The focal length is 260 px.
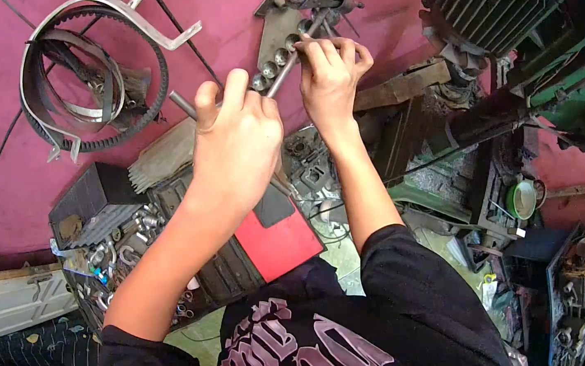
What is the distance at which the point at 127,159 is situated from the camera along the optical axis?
62.7cm

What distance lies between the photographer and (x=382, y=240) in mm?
352

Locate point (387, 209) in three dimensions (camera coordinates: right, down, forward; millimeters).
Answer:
(143, 41, 367)

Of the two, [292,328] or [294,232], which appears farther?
[294,232]

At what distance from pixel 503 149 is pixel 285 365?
91.8 centimetres

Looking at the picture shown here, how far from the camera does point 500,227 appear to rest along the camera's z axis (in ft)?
2.278

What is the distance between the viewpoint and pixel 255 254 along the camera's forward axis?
647mm

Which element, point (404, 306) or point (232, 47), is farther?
point (232, 47)

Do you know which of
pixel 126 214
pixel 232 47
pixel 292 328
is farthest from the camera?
pixel 126 214

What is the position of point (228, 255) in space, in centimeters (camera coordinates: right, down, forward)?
(-17.7, 19.6, 66.0)

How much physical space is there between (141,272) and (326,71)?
12.32 inches

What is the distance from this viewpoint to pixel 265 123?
21.8 centimetres

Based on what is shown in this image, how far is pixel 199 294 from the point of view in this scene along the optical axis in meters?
0.645

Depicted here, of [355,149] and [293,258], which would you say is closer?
[355,149]

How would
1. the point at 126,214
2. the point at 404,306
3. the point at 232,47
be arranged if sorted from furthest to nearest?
the point at 126,214 → the point at 232,47 → the point at 404,306

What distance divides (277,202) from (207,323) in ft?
4.281

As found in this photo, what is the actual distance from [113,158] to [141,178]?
0.101m

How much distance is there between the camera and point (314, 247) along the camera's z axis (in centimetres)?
63.8

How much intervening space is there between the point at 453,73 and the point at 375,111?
80.2 cm

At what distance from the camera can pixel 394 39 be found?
873 mm

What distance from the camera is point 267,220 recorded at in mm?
611

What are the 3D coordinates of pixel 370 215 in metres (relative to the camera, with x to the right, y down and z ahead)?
(0.116, 0.049, 0.366)

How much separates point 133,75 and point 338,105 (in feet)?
1.186
